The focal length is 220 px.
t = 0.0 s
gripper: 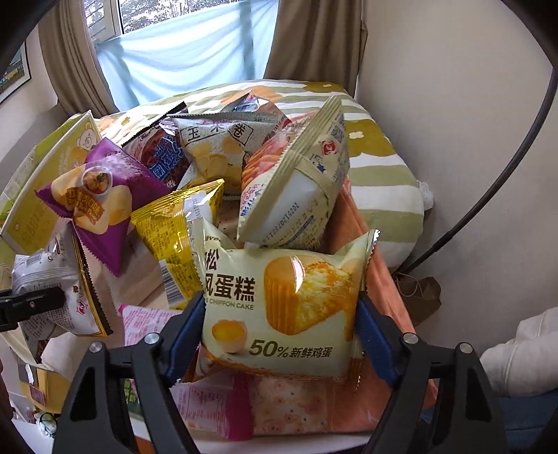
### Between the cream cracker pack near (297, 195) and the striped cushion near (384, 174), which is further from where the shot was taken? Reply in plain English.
Seen from the camera, of the striped cushion near (384, 174) and the cream cracker pack near (297, 195) the further one is the striped cushion.

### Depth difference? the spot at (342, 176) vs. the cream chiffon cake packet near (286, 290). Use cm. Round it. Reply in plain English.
The range offset of the spot at (342, 176) beyond the cream chiffon cake packet near (286, 290) is 4cm.

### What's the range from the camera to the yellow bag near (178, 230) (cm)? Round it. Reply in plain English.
The yellow bag near (178, 230) lies at roughly 14cm from the camera.

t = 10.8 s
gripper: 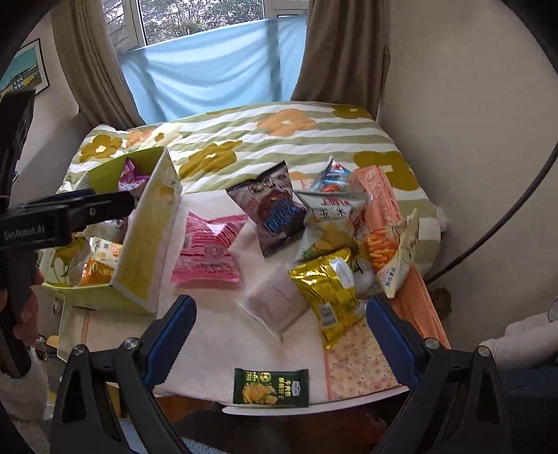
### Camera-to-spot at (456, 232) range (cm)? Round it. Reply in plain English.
Along the camera's viewing axis, the spot at (456, 232) is 63cm out.

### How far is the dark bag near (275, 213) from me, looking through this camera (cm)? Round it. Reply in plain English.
The image puts the dark bag near (275, 213) at a depth of 33cm.

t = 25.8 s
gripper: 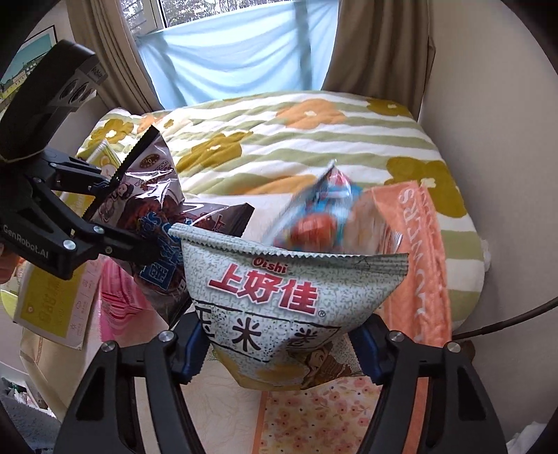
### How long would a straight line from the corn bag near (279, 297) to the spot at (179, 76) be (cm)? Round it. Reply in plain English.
The distance from the corn bag near (279, 297) to the spot at (179, 76) is 169cm.

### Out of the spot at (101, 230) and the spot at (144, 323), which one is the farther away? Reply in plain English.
Of the spot at (101, 230) and the spot at (144, 323), the one sitting further away is the spot at (144, 323).

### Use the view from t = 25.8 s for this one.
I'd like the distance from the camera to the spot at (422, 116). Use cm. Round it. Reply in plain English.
Relative to the camera, the spot at (422, 116) sits at a depth of 83cm.

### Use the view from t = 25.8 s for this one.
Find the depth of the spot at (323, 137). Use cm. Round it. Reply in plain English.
From where the picture was taken, the spot at (323, 137) is about 67cm away.

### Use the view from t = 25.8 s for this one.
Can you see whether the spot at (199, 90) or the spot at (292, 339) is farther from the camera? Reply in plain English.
Comparing the spot at (199, 90) with the spot at (292, 339), the object at greater depth is the spot at (199, 90).

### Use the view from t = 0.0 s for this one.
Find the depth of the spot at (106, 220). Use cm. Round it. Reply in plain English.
The camera is separated from the spot at (106, 220) by 13cm.

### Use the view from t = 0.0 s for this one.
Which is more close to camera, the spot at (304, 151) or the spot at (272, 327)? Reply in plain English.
Looking at the spot at (304, 151) and the spot at (272, 327), what sits nearer the lens is the spot at (272, 327).

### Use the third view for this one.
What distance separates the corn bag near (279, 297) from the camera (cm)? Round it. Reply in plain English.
The distance between the lens and the corn bag near (279, 297) is 8cm.

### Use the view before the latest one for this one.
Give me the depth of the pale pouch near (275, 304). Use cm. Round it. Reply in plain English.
Measured from the camera, the pale pouch near (275, 304) is 27cm away.

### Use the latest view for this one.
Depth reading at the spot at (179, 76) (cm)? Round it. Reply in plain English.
The depth of the spot at (179, 76) is 107cm.

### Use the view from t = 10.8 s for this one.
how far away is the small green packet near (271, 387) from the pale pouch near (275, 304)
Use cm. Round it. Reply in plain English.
The pale pouch near (275, 304) and the small green packet near (271, 387) are 11cm apart.

